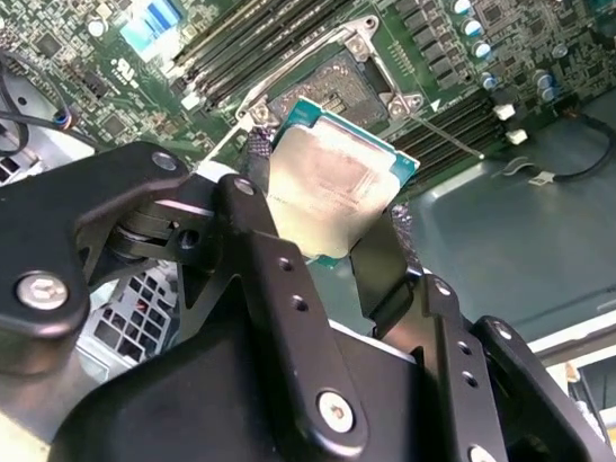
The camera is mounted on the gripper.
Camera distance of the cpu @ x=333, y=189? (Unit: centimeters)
14.4 cm.
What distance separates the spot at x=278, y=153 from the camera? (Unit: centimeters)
13.8 cm.
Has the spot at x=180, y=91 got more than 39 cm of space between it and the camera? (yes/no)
No.
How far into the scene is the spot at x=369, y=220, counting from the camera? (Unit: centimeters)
15.2 cm.
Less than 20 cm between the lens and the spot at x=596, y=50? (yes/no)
No.
